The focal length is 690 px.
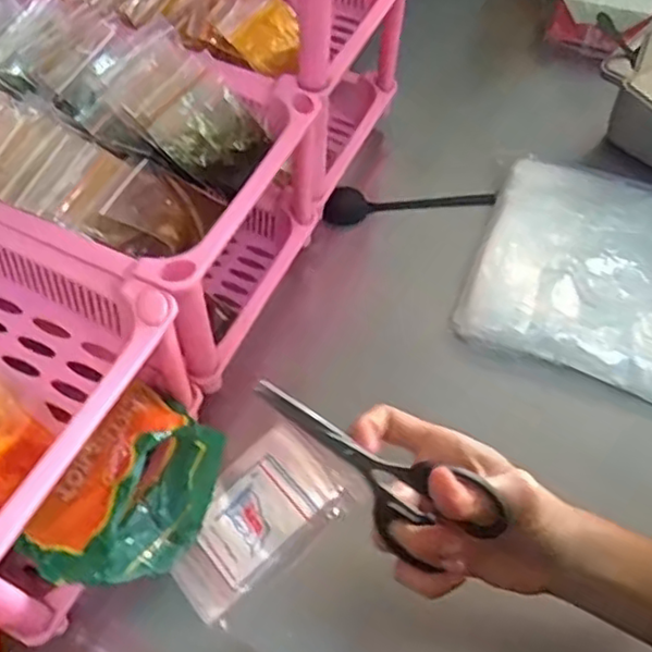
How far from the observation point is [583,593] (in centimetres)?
37.6

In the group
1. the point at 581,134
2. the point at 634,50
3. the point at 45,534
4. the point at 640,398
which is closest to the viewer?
the point at 45,534

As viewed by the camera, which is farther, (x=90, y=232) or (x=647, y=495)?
(x=647, y=495)

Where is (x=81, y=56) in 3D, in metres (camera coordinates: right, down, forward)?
(-0.191, -0.211, 0.521)

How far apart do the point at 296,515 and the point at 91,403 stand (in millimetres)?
199

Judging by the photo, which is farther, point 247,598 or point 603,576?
point 247,598

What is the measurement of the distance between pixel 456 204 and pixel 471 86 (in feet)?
1.25

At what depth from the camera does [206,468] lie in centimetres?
50.2

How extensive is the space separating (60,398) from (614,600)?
0.35m

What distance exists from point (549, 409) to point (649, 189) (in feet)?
0.86

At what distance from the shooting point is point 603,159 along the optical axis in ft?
2.55

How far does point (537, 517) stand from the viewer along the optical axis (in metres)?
0.34

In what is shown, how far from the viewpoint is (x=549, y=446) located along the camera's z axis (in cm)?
63.9

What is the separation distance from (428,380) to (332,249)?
0.544ft

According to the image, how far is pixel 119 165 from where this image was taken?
1.660ft

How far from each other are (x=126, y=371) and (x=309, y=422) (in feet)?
0.47

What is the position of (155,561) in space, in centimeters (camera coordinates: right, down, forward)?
(-11.2, 15.3, 46.9)

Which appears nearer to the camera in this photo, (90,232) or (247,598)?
(90,232)

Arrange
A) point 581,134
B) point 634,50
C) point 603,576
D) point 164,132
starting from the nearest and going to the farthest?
point 603,576 < point 164,132 < point 634,50 < point 581,134

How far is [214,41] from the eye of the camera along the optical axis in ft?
1.77

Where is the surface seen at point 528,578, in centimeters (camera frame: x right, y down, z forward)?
(10.5, 12.9, 36.9)

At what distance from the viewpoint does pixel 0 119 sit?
48.2 centimetres

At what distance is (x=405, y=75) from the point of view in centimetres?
103.9
